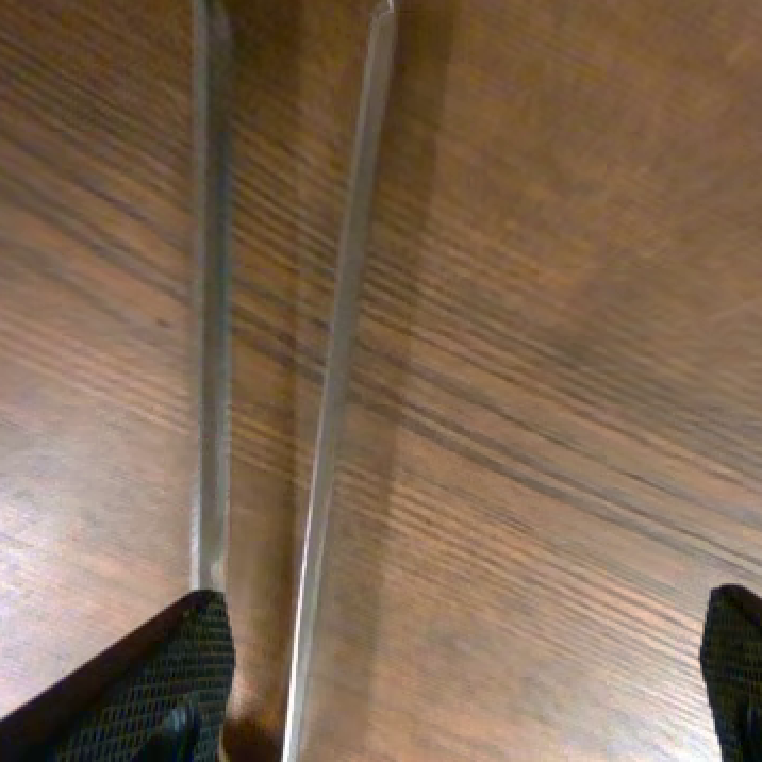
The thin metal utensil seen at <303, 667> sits 87 millimetres from the gripper's fingertips.
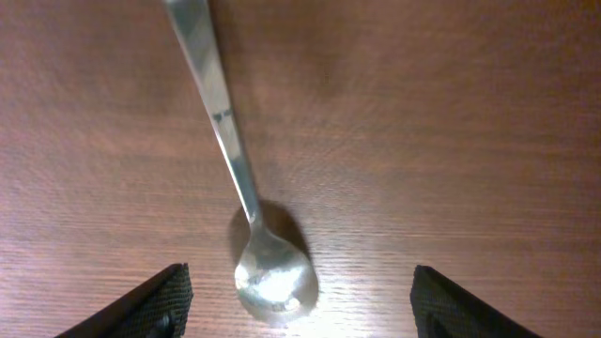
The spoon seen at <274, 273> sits 61 millimetres from the gripper's fingertips.
